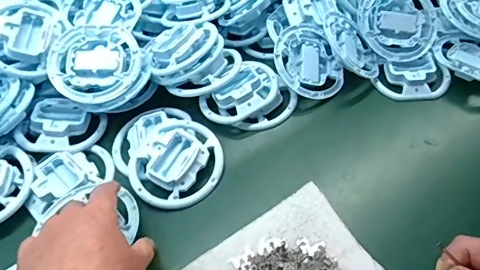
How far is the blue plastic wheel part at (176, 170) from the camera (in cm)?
49.3
